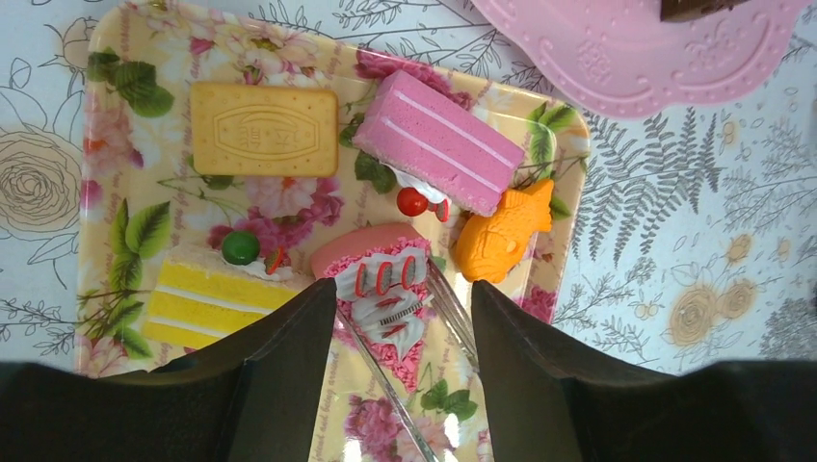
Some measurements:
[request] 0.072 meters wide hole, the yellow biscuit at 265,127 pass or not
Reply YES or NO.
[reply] YES
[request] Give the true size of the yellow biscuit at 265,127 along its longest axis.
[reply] 0.055 meters
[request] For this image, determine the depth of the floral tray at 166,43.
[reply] 0.156 meters
